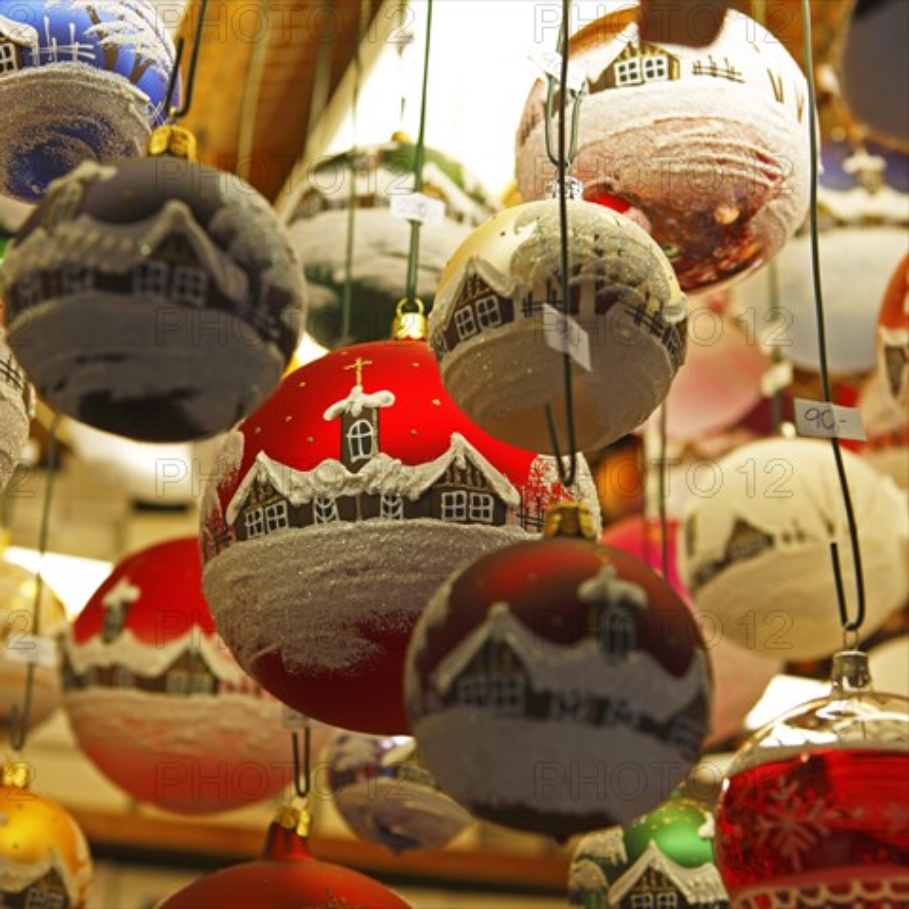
Q1. Looking at the picture, what's the actual width of the dark red bauble seen at 557,686 (cm)?
A1. 6.7 centimetres

Q2. The christmas bauble seen at 355,527 width (cm)?
A2. 9.5 centimetres

Q3. How far is the dark red bauble seen at 557,686 from where the picture was taken (cm)?
A3. 61.7 centimetres

